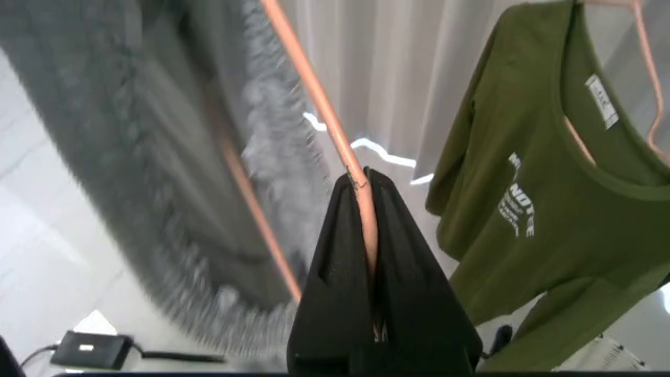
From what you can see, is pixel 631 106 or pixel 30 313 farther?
pixel 30 313

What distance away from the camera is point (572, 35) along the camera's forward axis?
0.39 m

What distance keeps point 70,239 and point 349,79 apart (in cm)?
134.5

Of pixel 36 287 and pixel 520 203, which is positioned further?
pixel 36 287

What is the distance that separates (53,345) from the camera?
1096 mm

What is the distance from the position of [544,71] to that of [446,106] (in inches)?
35.10

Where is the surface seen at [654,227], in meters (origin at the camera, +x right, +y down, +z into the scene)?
(0.287, 0.036, 0.296)

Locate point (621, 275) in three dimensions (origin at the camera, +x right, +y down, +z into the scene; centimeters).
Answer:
(28.6, 8.8, 33.0)

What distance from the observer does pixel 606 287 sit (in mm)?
349

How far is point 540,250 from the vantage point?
44.9 cm

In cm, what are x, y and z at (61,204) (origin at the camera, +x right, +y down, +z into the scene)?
(-121.3, 7.9, 149.7)

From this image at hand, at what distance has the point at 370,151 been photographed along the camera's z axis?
1.69 meters

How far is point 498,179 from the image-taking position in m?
0.56

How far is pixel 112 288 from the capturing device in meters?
1.24

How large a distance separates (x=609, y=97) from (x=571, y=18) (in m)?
0.11

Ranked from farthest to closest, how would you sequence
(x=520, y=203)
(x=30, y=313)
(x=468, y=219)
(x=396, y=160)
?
1. (x=396, y=160)
2. (x=30, y=313)
3. (x=468, y=219)
4. (x=520, y=203)

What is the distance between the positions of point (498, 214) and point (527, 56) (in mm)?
239

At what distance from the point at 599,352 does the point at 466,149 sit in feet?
1.69

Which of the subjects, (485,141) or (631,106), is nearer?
(485,141)

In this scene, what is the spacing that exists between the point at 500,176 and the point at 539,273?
17.1cm

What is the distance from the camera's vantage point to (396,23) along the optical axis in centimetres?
121.9

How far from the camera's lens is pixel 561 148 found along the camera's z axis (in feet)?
1.31

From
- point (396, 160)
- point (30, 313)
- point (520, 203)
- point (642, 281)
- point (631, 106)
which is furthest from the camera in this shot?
point (396, 160)
